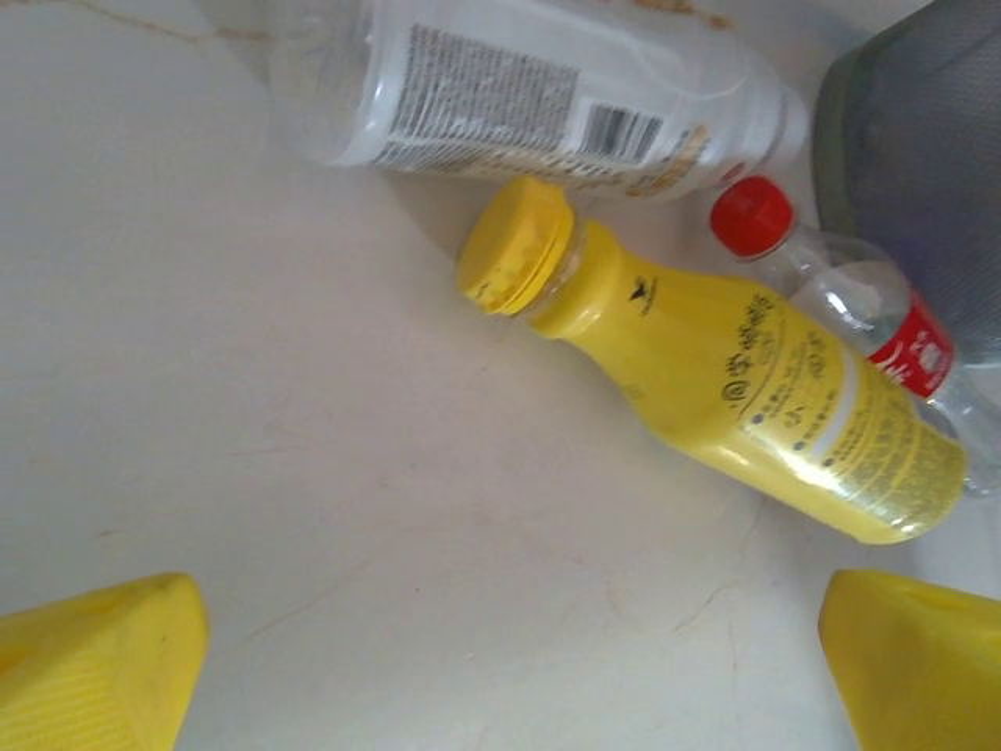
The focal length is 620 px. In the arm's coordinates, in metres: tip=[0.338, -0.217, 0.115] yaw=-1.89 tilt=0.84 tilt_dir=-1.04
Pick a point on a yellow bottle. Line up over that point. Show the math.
Yellow bottle: pixel (735, 399)
Spot straight below the gripper: (306, 542)
Error right in the image ≈ 0.116 m
Error up in the image ≈ 0.040 m
Image right, in the arm's axes = (cos(yaw), sin(yaw)) = (cos(-1.89), sin(-1.89)) = (-0.314, -0.949)
Image up, in the arm's axes = (-sin(yaw), cos(yaw)) = (0.949, -0.314)
Move = error right × image right + error up × image up = 0.116 × (-0.314, -0.949) + 0.040 × (0.949, -0.314) = (0.002, -0.123) m
Target = tip + move = (0.338, -0.217) + (0.002, -0.123) = (0.340, -0.340) m
Distance to move = √(0.002² + (-0.123)²) = 0.123 m
Lined up before the move (within 0.02 m)? 0.123 ≥ 0.02, so no
